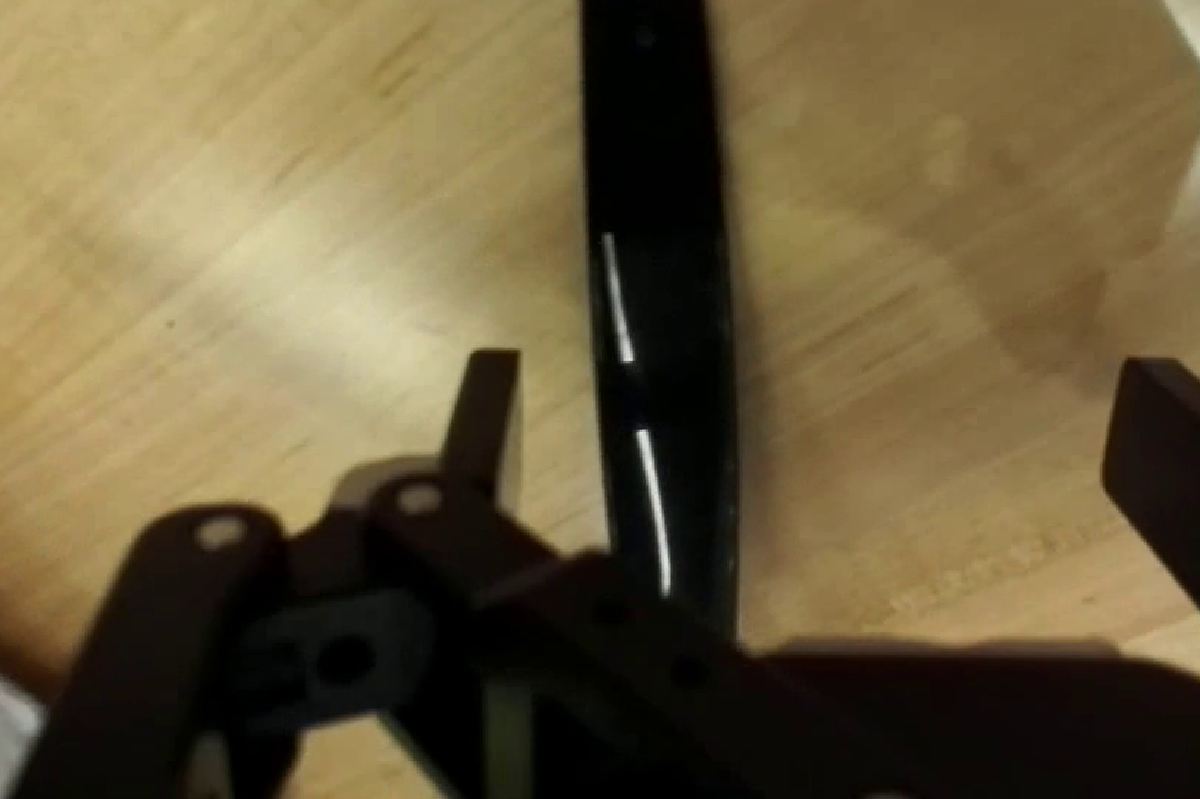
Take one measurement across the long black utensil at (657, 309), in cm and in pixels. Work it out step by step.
True size ≈ 2.2 cm
Endpoints: (591, 313), (733, 305)
Apparent size = √((733 − 591)² + (313 − 305)²) = 142 px
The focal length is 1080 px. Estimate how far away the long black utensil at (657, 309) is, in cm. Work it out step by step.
Depth = focal length × true size / apparent size = 1080 × 2.2 / 142 = 16.7 cm
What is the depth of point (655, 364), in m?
0.17
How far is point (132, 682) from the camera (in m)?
0.09
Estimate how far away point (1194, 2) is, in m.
0.14
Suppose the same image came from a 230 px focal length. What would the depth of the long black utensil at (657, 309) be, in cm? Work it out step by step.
Depth = focal length × true size / apparent size = 230 × 2.2 / 142 = 3.6 cm
